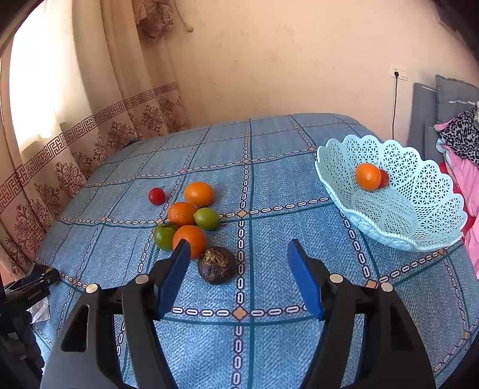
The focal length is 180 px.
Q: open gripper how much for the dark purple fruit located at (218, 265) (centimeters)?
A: 3.6 cm
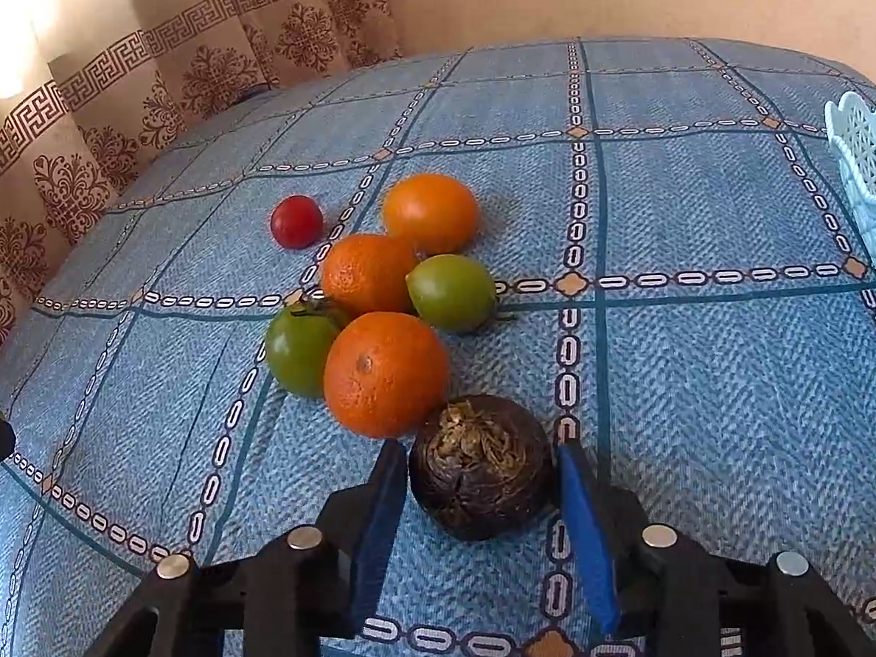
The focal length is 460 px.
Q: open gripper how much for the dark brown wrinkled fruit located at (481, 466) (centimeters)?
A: 3.9 cm
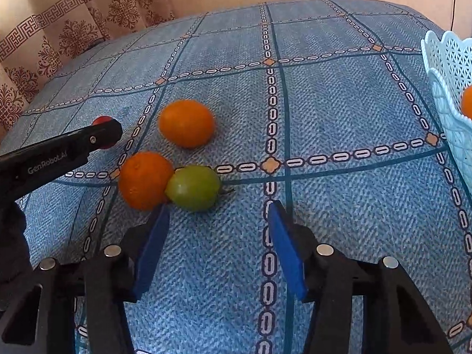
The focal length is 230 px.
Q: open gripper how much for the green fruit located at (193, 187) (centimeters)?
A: 3.0 cm
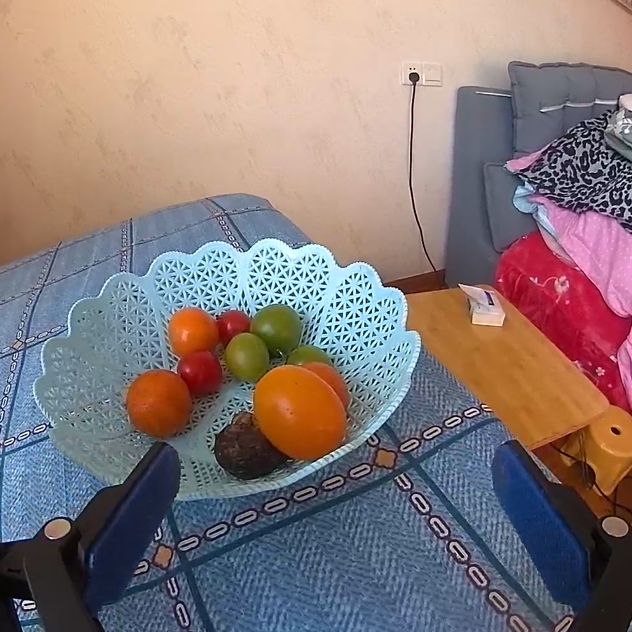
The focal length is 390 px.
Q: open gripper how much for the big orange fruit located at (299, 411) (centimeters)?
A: 3.6 cm
